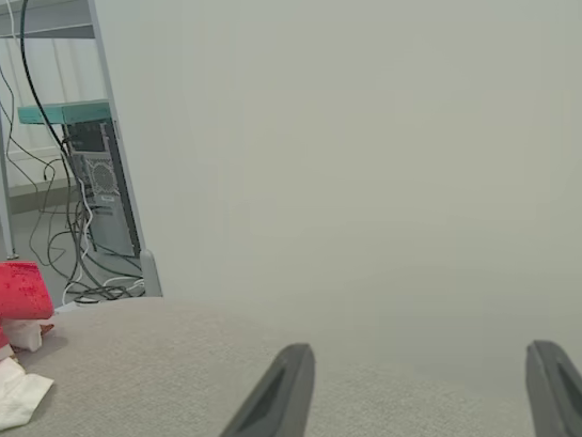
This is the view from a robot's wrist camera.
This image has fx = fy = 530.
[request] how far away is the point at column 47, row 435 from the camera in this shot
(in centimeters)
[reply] 36.5 centimeters
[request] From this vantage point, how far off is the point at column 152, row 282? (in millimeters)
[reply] 1241 millimeters
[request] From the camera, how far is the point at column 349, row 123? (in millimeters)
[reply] 727 millimeters
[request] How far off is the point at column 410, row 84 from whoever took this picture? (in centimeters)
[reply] 64.4 centimeters
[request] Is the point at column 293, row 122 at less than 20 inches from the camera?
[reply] No
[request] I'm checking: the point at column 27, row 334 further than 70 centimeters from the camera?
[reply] No
